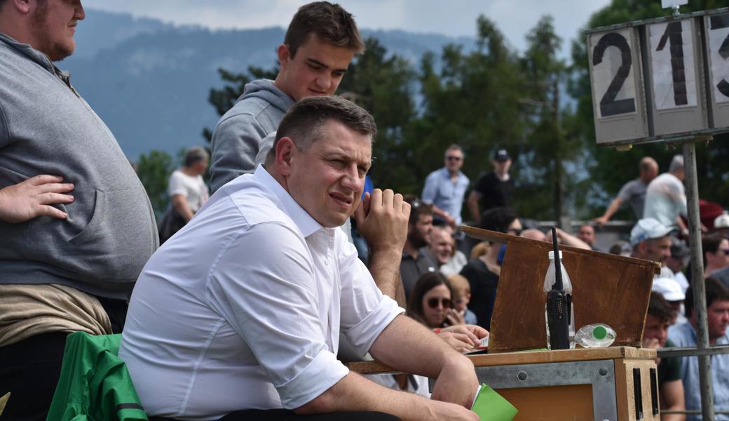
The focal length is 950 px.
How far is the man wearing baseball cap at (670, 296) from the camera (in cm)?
757.0
